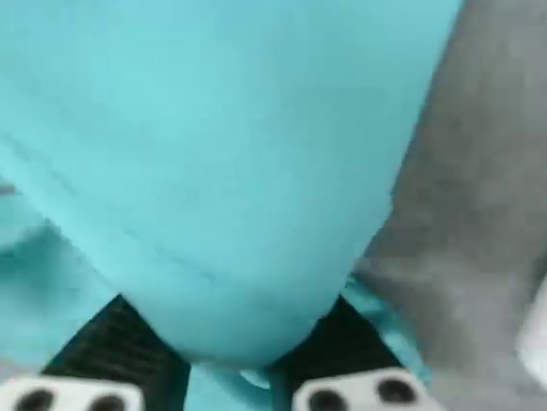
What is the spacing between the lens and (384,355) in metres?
0.089

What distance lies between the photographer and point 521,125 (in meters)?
0.090

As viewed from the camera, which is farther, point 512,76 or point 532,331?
point 532,331

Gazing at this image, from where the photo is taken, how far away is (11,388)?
7.3 centimetres

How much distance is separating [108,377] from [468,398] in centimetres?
13.3

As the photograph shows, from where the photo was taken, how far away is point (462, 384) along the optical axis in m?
0.155

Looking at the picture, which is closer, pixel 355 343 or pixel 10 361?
pixel 355 343

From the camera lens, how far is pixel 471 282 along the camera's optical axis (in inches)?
4.76

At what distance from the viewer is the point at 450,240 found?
0.111 metres

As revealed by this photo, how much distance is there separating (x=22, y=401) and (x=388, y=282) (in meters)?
0.089

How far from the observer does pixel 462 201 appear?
10.3 centimetres

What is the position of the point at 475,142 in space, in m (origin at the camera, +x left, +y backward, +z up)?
(-0.042, -0.093, 0.013)

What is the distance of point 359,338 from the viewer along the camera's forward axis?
93 mm

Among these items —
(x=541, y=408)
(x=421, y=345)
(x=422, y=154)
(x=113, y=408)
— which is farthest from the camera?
(x=541, y=408)

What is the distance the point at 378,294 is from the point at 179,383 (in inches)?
2.35

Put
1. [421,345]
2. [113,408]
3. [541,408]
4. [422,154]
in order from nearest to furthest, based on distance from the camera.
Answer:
[113,408] < [422,154] < [421,345] < [541,408]

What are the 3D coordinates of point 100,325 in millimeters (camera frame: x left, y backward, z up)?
(37, -92, -25)

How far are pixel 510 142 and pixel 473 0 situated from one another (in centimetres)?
3.2

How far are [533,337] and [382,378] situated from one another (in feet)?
0.186

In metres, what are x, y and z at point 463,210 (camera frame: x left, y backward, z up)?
(-0.044, -0.105, -0.001)

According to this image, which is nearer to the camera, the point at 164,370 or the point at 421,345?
the point at 164,370

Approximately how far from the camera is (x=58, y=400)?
0.234 ft

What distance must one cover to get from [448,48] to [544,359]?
3.09 inches
